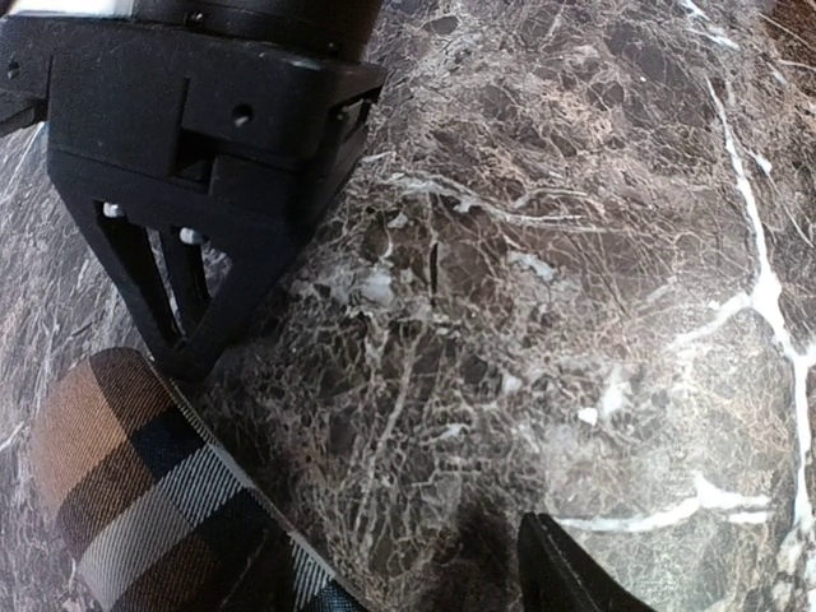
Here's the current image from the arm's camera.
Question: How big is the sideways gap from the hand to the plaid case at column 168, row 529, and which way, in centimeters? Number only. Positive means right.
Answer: -6.0

